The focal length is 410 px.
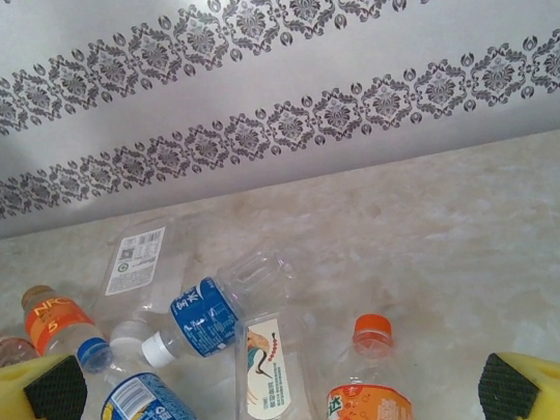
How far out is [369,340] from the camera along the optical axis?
0.32 m

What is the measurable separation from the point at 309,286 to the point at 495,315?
0.17 meters

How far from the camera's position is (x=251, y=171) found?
56.8 centimetres

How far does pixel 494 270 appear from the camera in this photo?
1.169 feet

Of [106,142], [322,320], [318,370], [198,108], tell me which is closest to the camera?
[318,370]

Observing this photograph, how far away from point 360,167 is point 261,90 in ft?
0.54

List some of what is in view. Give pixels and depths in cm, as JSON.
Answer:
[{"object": "orange-labelled bottle", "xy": [369, 408], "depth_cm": 26.0}, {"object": "blue-labelled bottle", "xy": [203, 317], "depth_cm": 36.0}]

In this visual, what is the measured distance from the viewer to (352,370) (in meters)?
0.33

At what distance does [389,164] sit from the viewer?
19.95 inches

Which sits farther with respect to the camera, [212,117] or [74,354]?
[212,117]

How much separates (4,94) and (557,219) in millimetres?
650

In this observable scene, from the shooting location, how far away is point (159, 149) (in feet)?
1.84

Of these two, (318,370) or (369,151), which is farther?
(369,151)

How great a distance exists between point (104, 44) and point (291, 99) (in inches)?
8.77

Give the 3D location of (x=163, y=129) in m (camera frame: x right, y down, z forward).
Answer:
(-0.153, -0.106, 0.537)

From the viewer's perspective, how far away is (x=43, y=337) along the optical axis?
0.40 meters

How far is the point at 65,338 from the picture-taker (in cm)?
40.2

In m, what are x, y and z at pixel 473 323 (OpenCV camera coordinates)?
(0.158, 0.093, 0.329)
